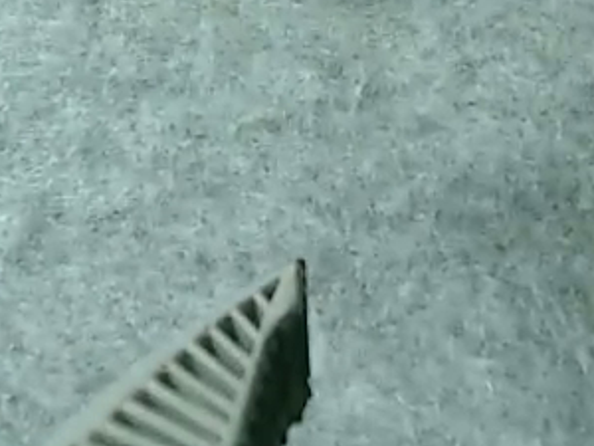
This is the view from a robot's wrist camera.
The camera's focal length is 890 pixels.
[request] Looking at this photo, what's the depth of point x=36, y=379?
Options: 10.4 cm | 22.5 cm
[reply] 22.5 cm
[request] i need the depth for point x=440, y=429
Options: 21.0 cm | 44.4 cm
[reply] 21.0 cm
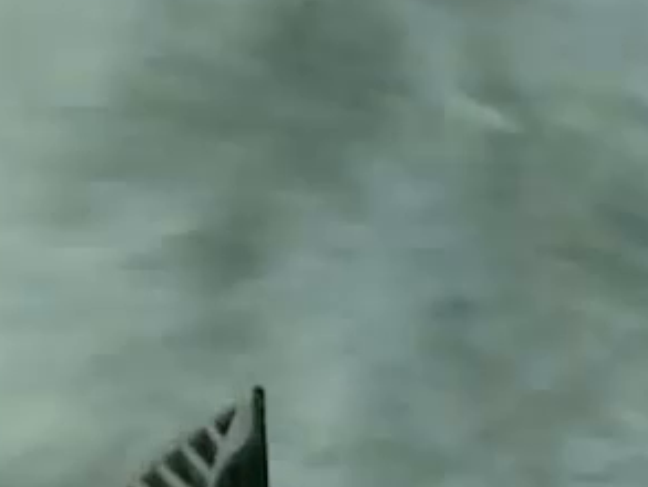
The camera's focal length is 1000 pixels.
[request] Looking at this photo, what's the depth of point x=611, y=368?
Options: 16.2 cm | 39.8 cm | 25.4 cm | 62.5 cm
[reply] 16.2 cm
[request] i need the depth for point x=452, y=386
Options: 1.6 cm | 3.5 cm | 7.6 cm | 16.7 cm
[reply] 16.7 cm
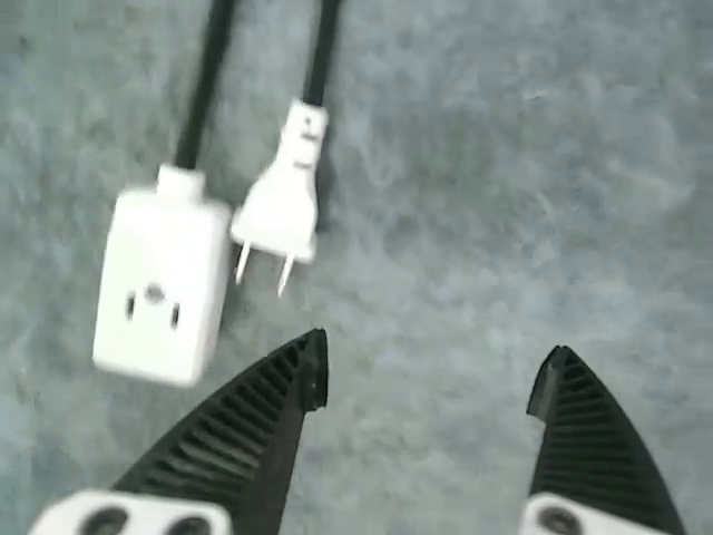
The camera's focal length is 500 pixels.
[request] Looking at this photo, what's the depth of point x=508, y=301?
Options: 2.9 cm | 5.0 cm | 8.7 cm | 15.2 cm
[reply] 15.2 cm
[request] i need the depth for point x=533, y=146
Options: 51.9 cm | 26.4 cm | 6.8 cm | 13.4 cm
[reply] 13.4 cm
